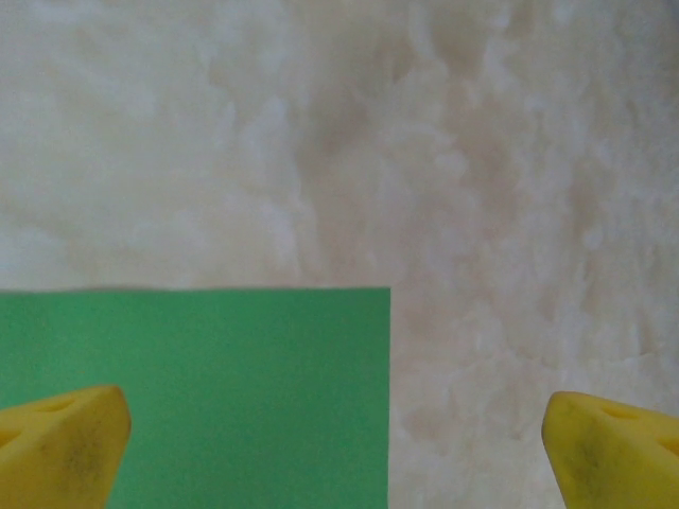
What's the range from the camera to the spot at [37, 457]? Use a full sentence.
From where the picture was taken, the spot at [37, 457] is about 67 millimeters away.
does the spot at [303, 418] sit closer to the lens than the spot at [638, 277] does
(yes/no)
Yes.
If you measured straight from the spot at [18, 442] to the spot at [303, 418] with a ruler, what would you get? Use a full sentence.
Measured in 3D, the distance from the spot at [18, 442] to the spot at [303, 418] is 99 millimeters.
